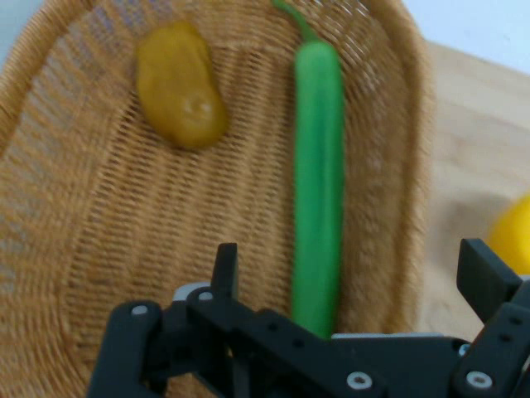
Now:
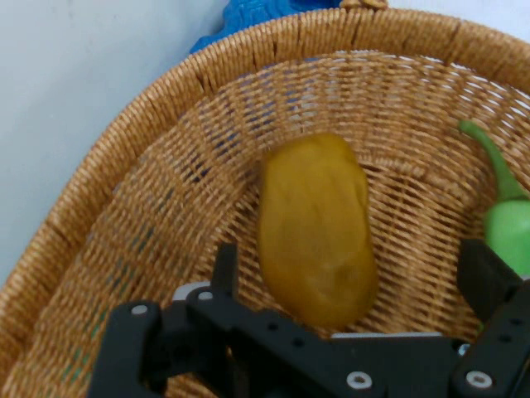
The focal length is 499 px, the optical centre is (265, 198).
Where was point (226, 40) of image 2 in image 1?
out of view
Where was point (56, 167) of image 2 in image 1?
out of view
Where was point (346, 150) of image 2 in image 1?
[194, 29]
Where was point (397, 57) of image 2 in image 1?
out of view
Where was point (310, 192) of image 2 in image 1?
[168, 58]
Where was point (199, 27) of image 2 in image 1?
out of view
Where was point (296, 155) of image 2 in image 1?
[156, 37]
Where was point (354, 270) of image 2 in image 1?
[204, 101]
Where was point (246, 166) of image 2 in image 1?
[133, 65]
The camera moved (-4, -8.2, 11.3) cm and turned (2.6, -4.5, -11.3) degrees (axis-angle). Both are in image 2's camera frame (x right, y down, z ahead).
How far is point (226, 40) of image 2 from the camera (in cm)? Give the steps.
Same point in image 1: out of view, so can't triangulate
Depth ~ 23.8 cm
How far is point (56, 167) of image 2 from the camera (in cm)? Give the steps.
Same point in image 1: out of view, so can't triangulate
Depth ~ 36.7 cm
